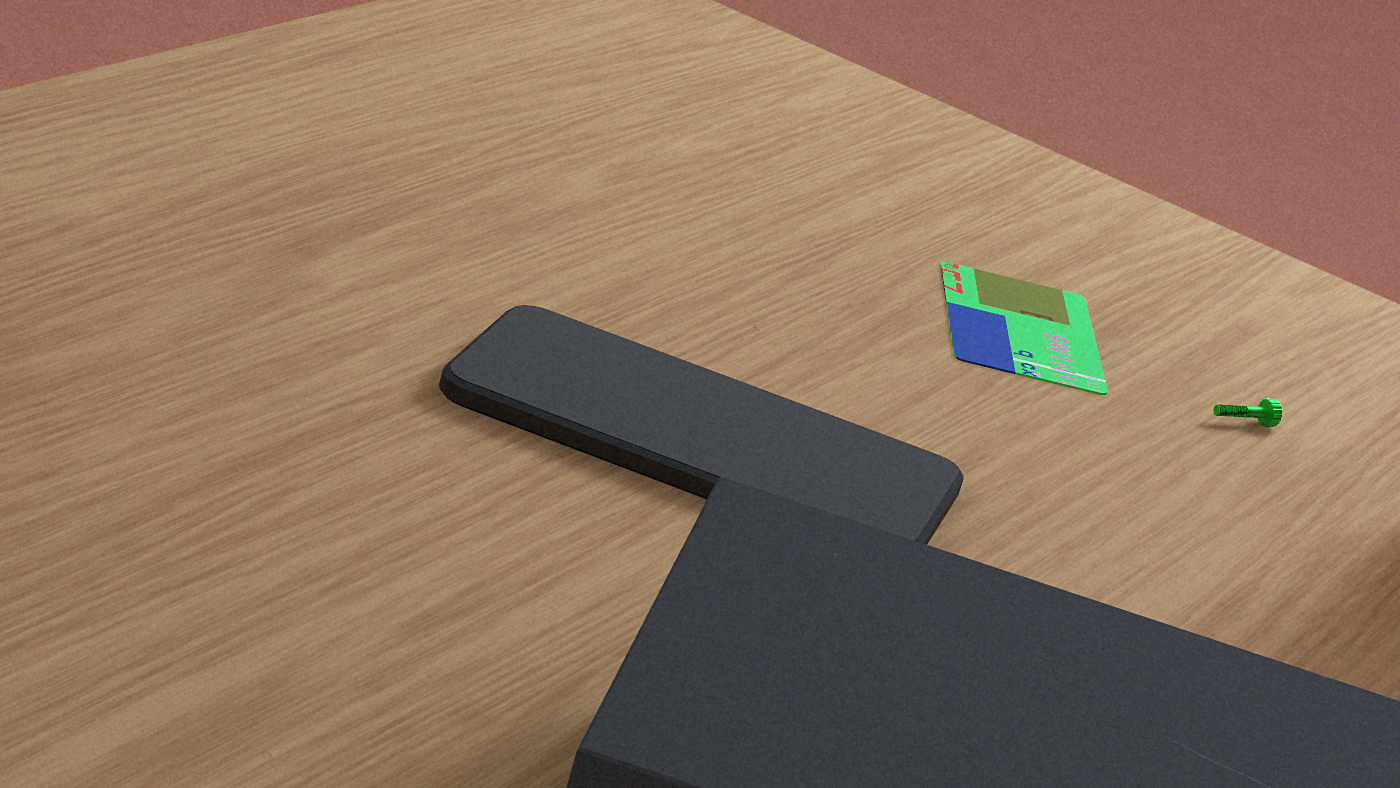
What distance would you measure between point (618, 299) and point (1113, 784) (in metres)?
0.381

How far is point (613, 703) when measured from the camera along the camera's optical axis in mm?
725

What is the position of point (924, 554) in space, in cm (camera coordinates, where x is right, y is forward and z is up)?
(5.6, 83.1, -4.0)

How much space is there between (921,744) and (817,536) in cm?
9.4

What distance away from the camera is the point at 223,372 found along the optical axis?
96.9 centimetres

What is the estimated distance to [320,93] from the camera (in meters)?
1.190

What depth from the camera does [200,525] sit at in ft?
2.897

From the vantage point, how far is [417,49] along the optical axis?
1.257 meters

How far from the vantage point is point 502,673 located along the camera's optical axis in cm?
85.4

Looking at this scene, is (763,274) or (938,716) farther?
(763,274)

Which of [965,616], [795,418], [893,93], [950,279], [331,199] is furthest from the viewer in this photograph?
[893,93]

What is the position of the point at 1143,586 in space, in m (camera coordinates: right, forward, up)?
(0.133, 0.998, -0.058)

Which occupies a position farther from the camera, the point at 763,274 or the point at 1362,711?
the point at 763,274

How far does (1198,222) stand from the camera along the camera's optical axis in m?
1.309

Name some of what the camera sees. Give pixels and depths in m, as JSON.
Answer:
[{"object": "phone", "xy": [692, 423], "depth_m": 1.000}]

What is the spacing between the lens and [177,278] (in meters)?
1.019

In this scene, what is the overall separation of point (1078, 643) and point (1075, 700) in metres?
0.030

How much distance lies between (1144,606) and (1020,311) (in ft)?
0.684
